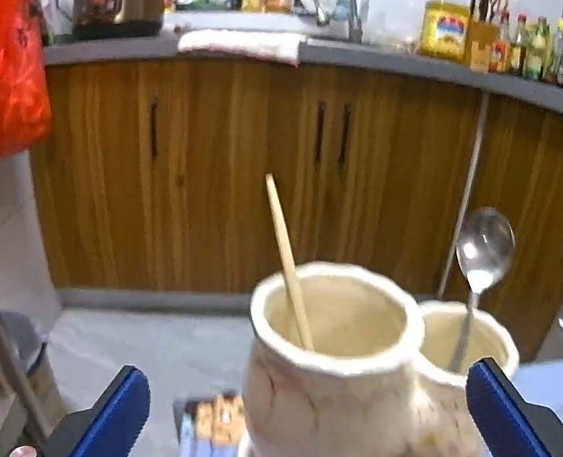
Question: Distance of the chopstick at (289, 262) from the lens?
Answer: 8.4 inches

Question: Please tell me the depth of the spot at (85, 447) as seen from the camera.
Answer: 2.8 inches

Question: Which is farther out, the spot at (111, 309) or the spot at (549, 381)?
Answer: the spot at (111, 309)

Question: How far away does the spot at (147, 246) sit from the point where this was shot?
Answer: 42.8 inches

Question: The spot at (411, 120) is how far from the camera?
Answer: 38.4 inches

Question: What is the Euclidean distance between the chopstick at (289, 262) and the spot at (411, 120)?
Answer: 34.4 inches

